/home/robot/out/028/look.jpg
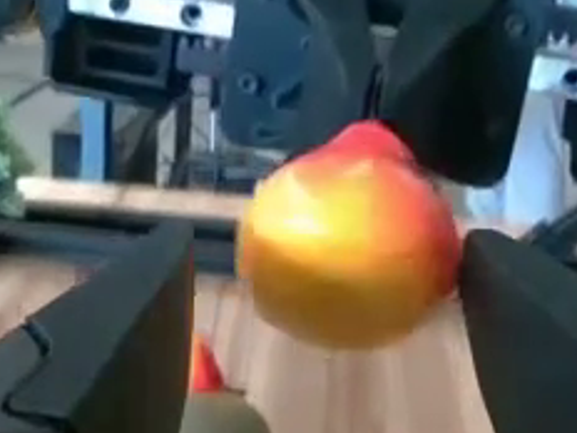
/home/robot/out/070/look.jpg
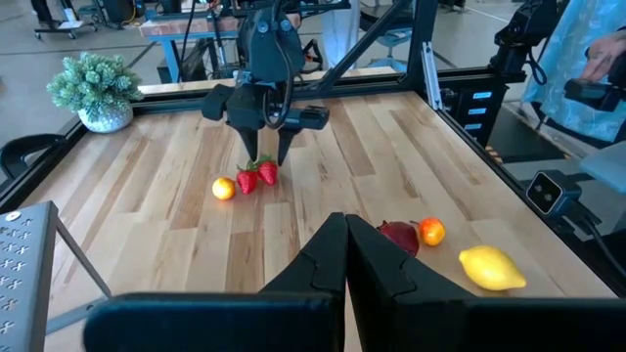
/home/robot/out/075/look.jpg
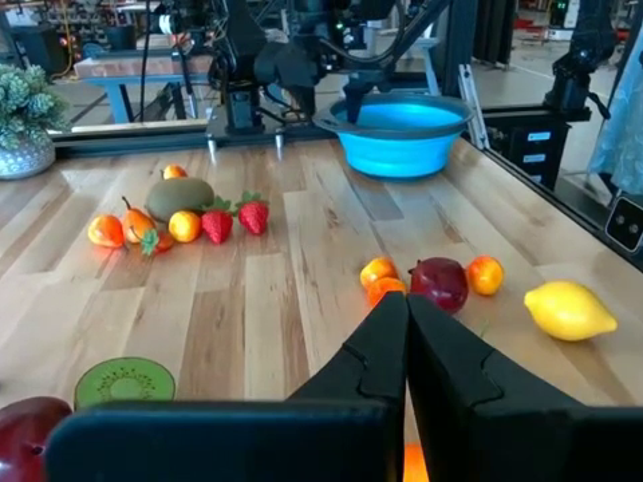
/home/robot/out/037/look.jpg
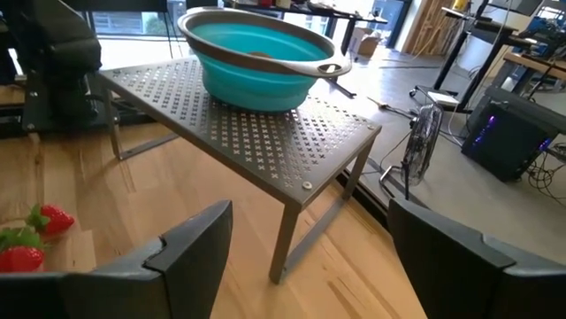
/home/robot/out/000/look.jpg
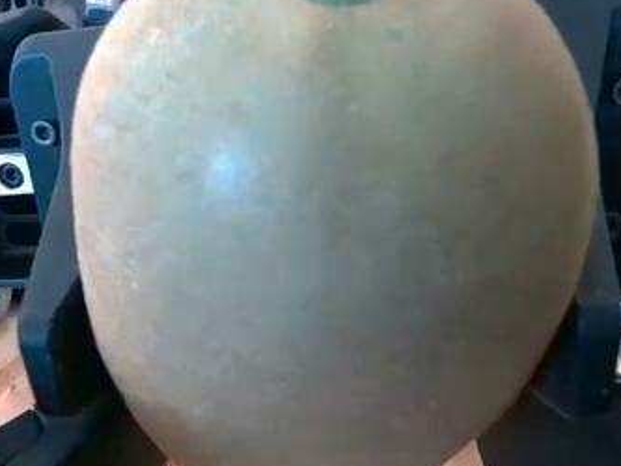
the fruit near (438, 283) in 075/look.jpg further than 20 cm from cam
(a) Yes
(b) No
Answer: a
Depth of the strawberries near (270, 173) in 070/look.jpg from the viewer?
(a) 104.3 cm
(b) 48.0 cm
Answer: b
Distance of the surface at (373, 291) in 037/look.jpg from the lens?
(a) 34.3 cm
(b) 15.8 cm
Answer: a
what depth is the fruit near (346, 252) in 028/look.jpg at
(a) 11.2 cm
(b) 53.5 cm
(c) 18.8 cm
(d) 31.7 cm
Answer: a
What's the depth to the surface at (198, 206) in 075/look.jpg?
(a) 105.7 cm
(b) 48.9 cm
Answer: b
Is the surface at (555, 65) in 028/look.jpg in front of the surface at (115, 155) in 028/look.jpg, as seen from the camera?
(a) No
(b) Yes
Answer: b
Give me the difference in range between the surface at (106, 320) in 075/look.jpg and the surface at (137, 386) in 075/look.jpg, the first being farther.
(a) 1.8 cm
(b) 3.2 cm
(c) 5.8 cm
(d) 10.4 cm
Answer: d
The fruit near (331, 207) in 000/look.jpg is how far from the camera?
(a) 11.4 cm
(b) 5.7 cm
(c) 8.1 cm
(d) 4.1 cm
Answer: b
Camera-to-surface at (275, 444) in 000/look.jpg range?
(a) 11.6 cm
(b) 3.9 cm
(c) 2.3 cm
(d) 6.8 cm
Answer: d
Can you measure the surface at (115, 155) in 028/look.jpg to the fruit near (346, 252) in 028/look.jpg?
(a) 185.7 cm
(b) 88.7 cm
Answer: a
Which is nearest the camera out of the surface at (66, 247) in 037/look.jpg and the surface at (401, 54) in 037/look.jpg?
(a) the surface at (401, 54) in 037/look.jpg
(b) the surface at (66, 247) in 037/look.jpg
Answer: b
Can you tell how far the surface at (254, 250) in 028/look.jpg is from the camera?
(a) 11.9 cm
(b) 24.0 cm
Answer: a
